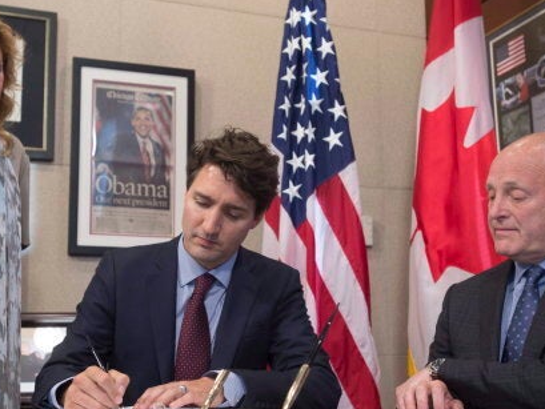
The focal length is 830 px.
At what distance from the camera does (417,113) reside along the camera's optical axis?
3.74 m

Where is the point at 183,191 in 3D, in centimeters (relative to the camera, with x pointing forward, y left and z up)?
(343, 37, 6)

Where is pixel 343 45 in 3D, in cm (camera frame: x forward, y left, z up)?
(389, -33, 74)

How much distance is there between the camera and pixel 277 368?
2006 mm

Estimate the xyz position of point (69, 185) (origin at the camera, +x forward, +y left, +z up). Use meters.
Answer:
(3.24, 0.80, 0.07)

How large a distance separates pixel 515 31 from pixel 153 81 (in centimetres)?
150

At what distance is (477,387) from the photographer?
181 centimetres

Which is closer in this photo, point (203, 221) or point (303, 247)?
point (203, 221)

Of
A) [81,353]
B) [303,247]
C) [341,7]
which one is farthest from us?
[341,7]

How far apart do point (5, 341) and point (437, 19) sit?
226 centimetres

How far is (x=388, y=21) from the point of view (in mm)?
4019

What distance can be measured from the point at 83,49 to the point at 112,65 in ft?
0.45

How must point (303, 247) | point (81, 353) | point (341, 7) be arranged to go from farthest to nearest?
point (341, 7)
point (303, 247)
point (81, 353)

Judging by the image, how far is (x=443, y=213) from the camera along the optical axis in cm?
328

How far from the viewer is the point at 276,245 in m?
3.25

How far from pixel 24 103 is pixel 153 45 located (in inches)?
24.3

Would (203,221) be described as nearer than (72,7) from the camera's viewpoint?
Yes

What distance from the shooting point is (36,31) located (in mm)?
3261

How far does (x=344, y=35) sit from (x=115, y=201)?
1.38m

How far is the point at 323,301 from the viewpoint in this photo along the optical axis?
3.13m

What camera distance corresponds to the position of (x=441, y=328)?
7.50 feet

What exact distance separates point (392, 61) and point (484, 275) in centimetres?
190
